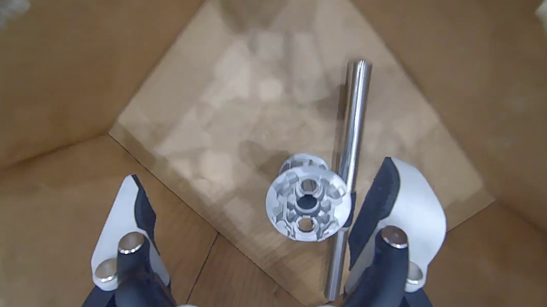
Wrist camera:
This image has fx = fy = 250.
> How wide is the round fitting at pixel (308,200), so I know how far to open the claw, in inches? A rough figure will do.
2 inches
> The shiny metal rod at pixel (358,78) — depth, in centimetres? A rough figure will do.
19 centimetres
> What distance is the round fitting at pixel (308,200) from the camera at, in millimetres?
182 millimetres
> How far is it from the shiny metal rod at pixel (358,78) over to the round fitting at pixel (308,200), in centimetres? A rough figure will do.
10 centimetres
